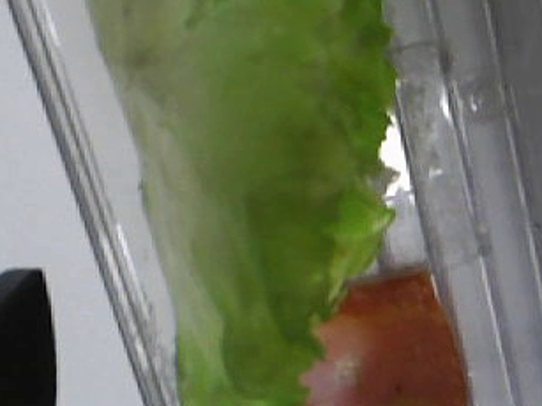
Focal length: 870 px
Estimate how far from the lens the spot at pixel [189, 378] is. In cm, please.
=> 15.0 cm
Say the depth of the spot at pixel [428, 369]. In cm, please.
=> 19.9 cm
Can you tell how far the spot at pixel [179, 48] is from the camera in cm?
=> 12.6 cm
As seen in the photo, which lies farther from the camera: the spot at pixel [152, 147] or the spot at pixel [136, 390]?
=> the spot at pixel [136, 390]
